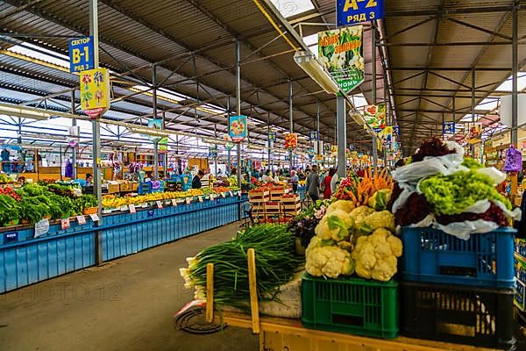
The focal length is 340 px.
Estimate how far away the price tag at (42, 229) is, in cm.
518.0
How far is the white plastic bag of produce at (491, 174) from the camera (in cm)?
172.1
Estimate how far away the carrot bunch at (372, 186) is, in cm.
256.8
